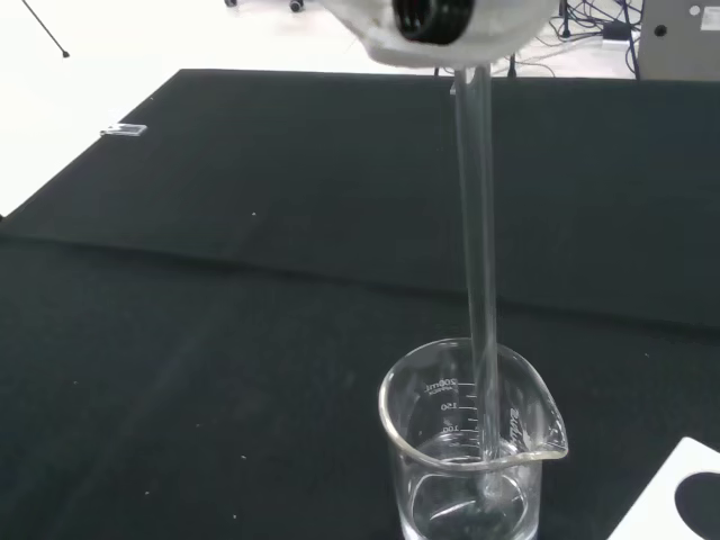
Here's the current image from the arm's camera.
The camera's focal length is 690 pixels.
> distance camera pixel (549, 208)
~53.5 cm
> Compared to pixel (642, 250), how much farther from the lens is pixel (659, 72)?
~153.5 cm
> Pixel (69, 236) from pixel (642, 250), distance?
~45.1 cm
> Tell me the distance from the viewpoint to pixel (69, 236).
~57.8 cm
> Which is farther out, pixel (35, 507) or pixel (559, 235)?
pixel (559, 235)
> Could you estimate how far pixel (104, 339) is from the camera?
~47.7 cm
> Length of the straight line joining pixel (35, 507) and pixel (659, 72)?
~207.1 cm
